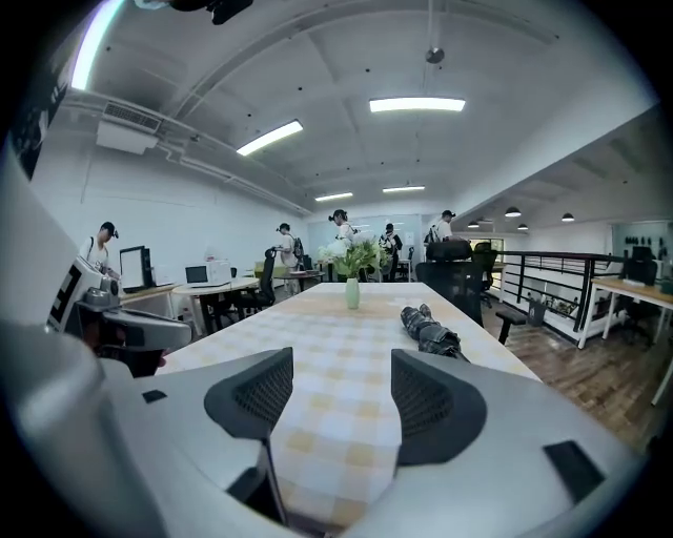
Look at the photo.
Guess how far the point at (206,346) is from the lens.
~35.5 cm
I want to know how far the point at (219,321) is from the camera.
~189.7 cm
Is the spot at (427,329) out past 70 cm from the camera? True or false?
false
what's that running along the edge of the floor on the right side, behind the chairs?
it's a metal railing with horizontal bars.
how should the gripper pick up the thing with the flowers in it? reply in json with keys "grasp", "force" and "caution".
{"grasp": "close the jaws around the sides of the vase body, below the flowers", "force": "gentle but firm", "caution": "keep it upright so it doesn't tip or spill, and avoid crushing the flowers"}
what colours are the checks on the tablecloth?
the tablecloth has pale yellow and white checks.
